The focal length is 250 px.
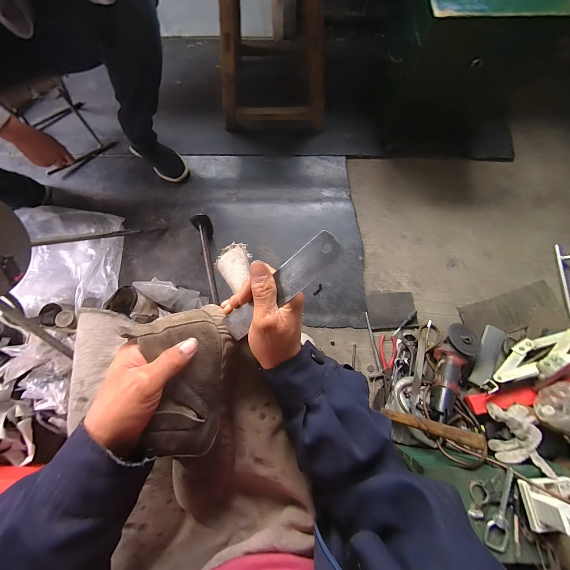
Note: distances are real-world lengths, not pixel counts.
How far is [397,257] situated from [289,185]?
1.429ft

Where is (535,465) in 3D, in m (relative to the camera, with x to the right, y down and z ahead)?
(0.496, 0.357, 0.502)

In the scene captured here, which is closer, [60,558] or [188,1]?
[60,558]

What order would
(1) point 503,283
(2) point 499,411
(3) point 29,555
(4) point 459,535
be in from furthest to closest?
(1) point 503,283 → (2) point 499,411 → (4) point 459,535 → (3) point 29,555

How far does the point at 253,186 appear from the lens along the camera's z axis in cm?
88.2

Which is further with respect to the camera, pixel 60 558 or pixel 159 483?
pixel 159 483

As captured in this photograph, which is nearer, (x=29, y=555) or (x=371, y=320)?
(x=29, y=555)

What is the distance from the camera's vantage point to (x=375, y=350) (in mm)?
748

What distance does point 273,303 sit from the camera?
0.254m

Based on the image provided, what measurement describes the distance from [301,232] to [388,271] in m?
0.312

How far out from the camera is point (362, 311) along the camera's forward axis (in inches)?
30.82

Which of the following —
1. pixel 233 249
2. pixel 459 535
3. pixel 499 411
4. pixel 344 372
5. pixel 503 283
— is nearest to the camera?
pixel 459 535

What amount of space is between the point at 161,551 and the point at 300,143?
40.16 inches

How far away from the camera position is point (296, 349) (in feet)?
0.906

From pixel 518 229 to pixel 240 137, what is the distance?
96.6 centimetres

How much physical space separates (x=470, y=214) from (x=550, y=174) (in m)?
0.246

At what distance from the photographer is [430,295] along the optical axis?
77.7 cm

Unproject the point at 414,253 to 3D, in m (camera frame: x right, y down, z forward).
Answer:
(0.417, -0.099, 0.813)

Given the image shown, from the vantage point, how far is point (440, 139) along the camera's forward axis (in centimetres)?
84.2

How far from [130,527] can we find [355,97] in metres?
1.147

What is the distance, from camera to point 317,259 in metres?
0.245

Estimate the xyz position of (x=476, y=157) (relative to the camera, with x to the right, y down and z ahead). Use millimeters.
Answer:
(640, -426, 845)

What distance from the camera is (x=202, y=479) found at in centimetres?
30.8
